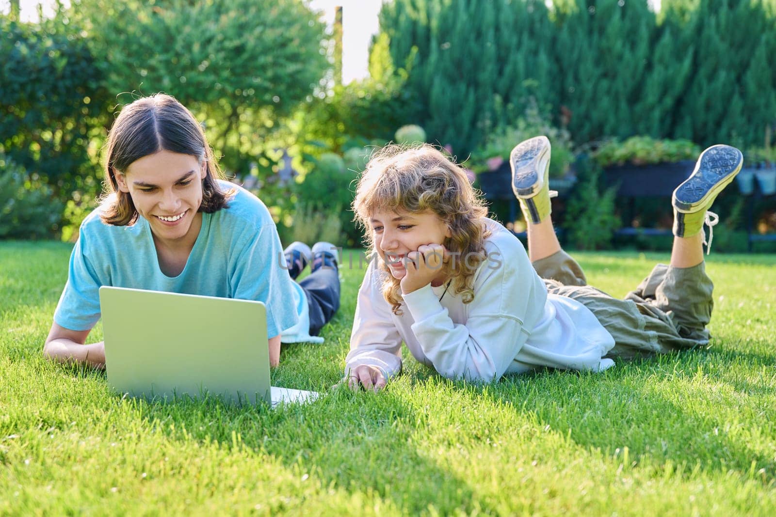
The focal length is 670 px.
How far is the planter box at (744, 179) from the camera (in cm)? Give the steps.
Edge pixels: (745, 168), (745, 195)
Physical size ≈ 32.6 cm
Apparent size = 195 - 168 = 27 px
Depth = focal length * physical size / apparent size = 670 * 32.6 / 27 = 809.0 cm
